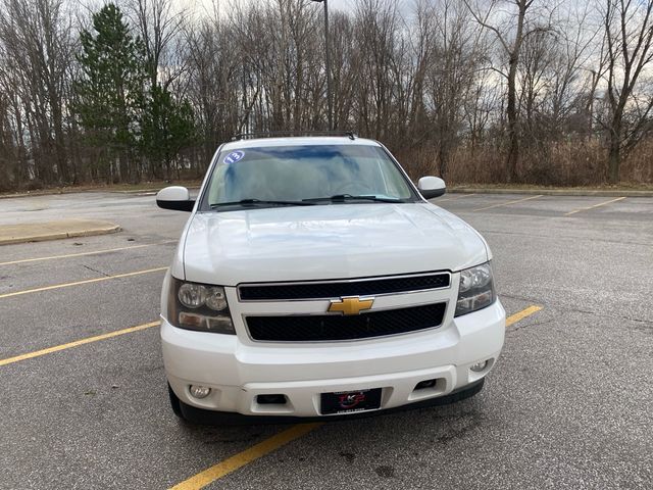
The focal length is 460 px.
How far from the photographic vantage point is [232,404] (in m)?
2.25

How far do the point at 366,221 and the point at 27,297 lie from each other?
5.18 meters

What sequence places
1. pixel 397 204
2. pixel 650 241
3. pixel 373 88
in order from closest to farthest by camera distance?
pixel 397 204, pixel 650 241, pixel 373 88

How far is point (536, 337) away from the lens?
4105 mm

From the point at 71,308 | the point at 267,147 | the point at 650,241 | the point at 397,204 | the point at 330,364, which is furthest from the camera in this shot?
the point at 650,241

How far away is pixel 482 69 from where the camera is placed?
71.7 ft

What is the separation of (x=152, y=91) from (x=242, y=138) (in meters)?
37.0

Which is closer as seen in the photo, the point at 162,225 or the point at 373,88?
the point at 162,225

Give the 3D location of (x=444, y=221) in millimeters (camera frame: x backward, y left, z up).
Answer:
(-3012, -771, 157)

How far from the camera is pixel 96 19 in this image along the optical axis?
34.8 metres

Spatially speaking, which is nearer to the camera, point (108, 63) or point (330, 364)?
point (330, 364)

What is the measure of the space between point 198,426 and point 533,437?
198 centimetres

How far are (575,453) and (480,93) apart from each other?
2683 centimetres

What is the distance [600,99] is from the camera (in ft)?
68.3

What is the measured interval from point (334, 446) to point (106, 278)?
17.7 ft

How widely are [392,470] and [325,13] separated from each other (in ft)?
66.0

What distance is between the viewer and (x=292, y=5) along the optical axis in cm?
2795

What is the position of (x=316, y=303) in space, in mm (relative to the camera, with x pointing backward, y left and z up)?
(-2229, 47, -284)

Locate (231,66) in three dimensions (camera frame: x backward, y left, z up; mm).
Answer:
(-37219, 7717, 14402)

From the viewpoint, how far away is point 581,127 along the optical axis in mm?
21422

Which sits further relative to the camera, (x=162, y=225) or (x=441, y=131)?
(x=441, y=131)

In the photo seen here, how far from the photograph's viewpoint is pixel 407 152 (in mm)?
28484

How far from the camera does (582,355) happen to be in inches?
145
